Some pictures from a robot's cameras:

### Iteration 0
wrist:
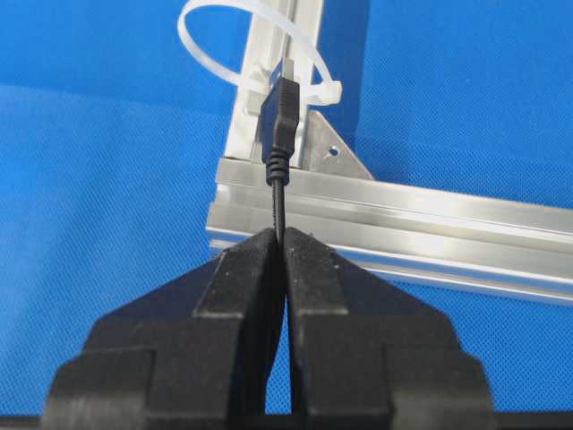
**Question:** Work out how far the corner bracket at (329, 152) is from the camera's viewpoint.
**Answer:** 23.3 centimetres.

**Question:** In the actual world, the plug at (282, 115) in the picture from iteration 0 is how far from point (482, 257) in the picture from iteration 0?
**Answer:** 9.9 centimetres.


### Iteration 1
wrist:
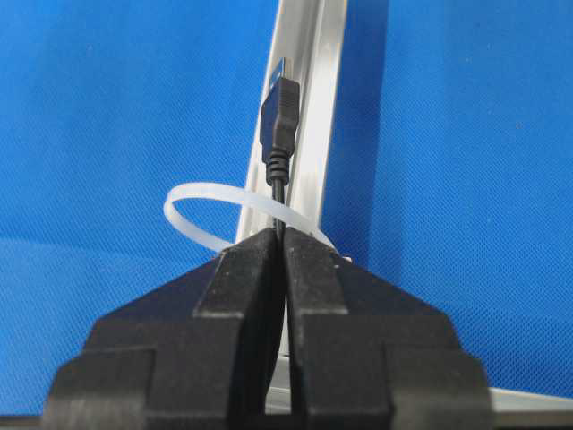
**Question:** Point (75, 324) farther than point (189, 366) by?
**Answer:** 15.2 centimetres.

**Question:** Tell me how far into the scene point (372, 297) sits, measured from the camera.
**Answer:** 9.2 centimetres.

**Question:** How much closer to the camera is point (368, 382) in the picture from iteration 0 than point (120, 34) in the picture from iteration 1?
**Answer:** 21.2 centimetres.

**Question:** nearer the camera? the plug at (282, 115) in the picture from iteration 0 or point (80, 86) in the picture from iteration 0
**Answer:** The plug at (282, 115) in the picture from iteration 0.

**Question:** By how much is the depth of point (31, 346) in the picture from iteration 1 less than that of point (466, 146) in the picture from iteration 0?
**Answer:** 4.5 centimetres.

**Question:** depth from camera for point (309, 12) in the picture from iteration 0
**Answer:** 25.3 centimetres.

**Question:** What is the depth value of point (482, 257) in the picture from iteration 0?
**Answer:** 21.5 centimetres.

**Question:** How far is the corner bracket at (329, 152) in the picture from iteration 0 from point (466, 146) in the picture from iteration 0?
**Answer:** 7.2 centimetres.

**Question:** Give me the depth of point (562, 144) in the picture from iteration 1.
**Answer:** 26.5 centimetres.

